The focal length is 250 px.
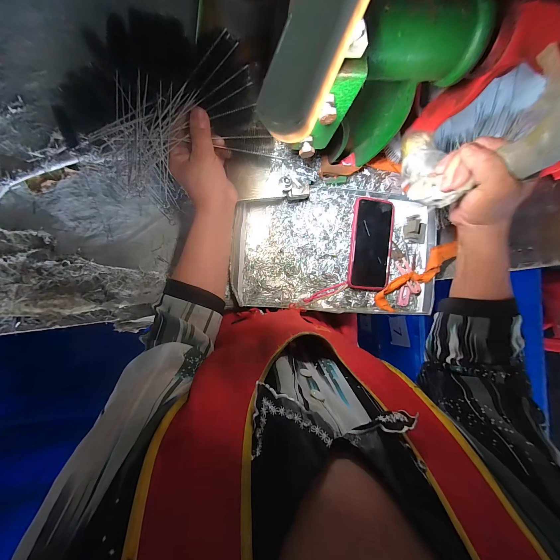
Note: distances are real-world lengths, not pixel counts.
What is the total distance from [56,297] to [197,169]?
30.4 centimetres

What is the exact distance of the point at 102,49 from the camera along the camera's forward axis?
283 millimetres

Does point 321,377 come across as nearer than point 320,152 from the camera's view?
Yes

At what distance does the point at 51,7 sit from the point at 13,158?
246 mm

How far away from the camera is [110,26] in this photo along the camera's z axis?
0.918 ft

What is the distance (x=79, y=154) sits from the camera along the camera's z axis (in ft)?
1.244

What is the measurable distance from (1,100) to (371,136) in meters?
0.563

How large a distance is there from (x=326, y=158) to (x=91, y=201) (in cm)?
37.8

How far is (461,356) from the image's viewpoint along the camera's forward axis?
0.308 metres

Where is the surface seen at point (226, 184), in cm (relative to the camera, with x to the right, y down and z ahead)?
(-6.9, -12.3, 31.7)

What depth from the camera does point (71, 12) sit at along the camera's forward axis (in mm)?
385

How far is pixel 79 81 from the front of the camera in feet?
1.152

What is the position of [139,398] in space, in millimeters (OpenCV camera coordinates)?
(-122, 103, 214)

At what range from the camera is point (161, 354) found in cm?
25.6

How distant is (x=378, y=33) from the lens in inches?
7.73

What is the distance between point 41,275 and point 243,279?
0.306 meters

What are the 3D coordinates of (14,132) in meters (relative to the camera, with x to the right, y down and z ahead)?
(-0.402, -0.224, 0.371)

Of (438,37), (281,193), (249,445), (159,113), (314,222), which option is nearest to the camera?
(249,445)

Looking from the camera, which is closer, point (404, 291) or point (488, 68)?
point (488, 68)

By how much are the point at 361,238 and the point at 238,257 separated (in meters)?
0.219

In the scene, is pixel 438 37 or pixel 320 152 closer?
pixel 438 37

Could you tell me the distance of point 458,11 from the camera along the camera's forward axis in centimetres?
20.0

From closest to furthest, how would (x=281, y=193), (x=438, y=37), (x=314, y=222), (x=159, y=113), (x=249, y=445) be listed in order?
(x=249, y=445)
(x=438, y=37)
(x=159, y=113)
(x=281, y=193)
(x=314, y=222)
